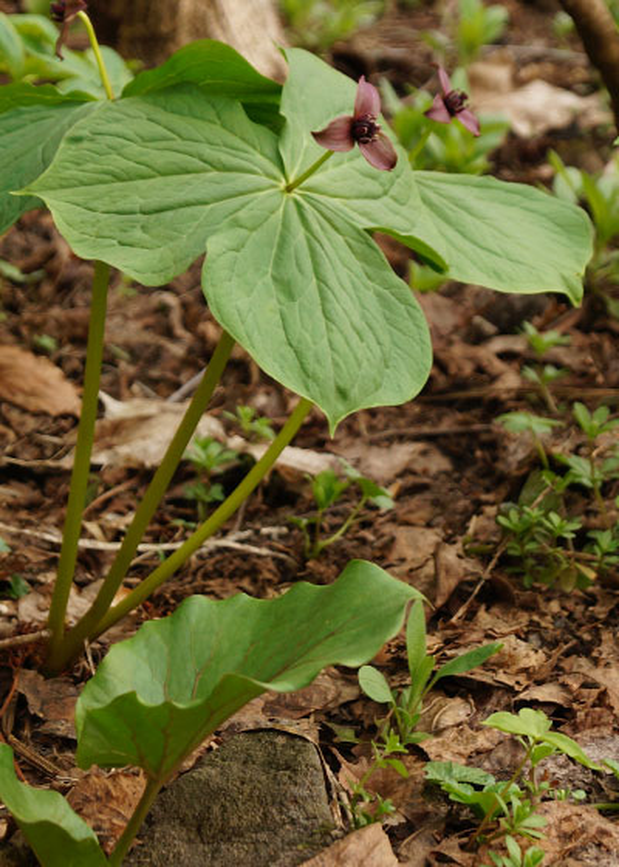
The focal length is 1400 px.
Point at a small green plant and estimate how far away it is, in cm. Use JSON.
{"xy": [418, 678], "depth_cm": 64.3}
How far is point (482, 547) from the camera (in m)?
0.805
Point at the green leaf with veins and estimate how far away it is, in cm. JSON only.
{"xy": [228, 663], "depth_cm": 57.5}
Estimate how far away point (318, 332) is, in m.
0.595
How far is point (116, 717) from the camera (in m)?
0.535
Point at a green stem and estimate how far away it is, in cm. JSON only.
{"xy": [79, 457], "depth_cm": 67.9}
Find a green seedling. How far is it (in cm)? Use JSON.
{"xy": [511, 791], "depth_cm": 59.7}
